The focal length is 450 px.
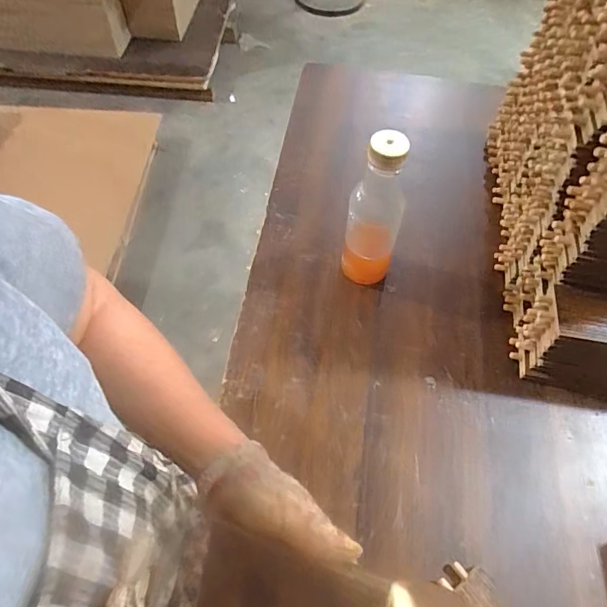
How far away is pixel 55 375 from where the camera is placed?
0.792ft

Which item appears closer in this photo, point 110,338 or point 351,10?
point 110,338

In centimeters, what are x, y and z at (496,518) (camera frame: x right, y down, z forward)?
(19.9, 22.1, 44.3)

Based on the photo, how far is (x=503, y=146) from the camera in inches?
25.81

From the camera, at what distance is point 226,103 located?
2038mm

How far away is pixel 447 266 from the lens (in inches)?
23.84

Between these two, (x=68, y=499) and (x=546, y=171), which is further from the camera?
(x=546, y=171)

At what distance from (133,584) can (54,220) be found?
0.766ft

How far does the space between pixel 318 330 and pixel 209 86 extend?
185.7cm

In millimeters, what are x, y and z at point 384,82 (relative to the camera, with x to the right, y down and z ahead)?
(150, -404, 814)

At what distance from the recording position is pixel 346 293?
0.584 m

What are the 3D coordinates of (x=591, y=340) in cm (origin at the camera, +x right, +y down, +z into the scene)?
(29.4, 3.8, 43.4)

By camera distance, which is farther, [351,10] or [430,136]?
[351,10]

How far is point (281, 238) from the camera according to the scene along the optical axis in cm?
62.7

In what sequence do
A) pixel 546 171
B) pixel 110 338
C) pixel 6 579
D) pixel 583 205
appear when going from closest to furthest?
pixel 6 579 → pixel 110 338 → pixel 583 205 → pixel 546 171

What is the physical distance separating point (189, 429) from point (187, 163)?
5.540ft

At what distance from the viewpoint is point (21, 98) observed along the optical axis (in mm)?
2026

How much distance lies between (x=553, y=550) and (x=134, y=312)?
0.464 m

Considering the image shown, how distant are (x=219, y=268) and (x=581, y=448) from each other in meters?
1.339

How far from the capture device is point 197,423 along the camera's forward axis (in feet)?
1.164

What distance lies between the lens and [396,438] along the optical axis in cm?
48.7

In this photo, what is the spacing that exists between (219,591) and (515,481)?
0.327 meters

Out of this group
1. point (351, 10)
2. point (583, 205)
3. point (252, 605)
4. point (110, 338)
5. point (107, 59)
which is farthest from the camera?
point (351, 10)
